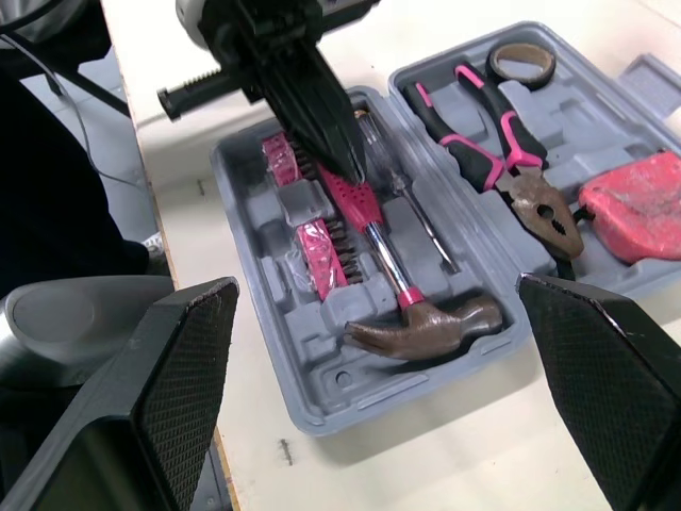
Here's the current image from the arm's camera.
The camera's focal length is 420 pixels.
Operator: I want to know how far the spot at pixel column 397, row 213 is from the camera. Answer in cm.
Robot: 23.6 centimetres
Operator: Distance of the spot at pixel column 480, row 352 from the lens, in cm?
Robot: 18.7 centimetres
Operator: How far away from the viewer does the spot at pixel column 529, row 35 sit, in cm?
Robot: 28.9 centimetres
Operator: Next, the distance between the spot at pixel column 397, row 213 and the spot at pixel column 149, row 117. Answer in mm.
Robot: 226 millimetres
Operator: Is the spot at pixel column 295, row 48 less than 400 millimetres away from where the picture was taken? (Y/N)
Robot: Y
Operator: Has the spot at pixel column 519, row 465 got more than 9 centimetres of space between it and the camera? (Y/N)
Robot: Y
